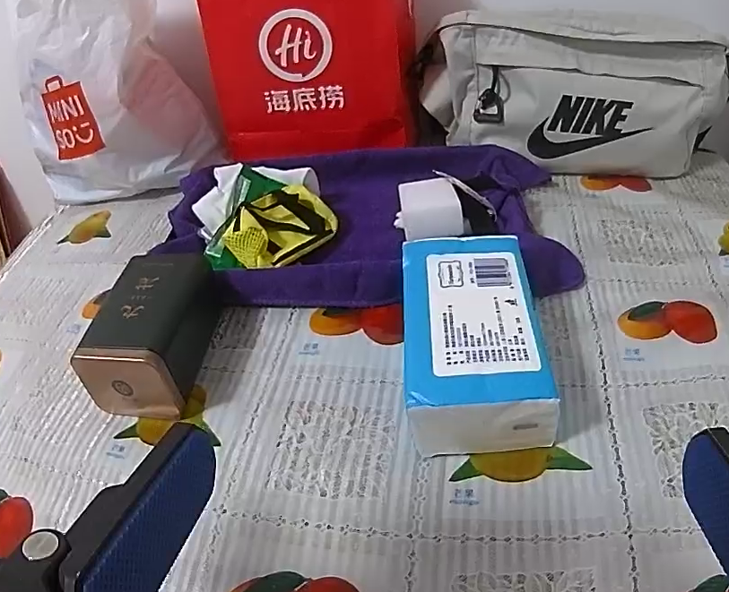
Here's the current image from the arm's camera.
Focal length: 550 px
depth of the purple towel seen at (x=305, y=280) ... 0.443 m.
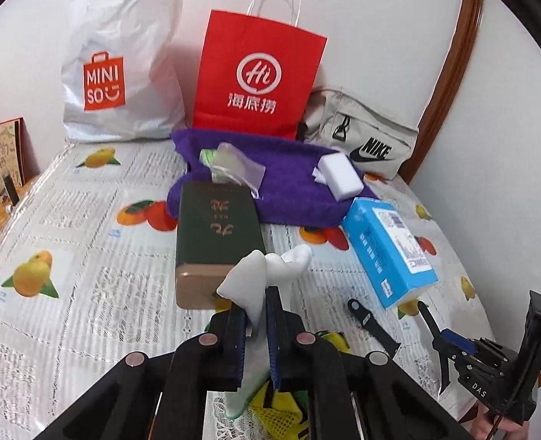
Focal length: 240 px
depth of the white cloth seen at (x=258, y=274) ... 0.113 m.
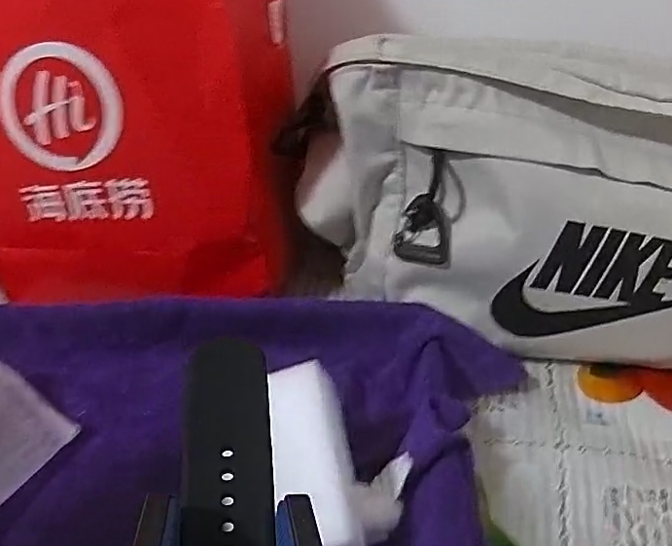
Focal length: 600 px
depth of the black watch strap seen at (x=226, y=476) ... 0.123 m.
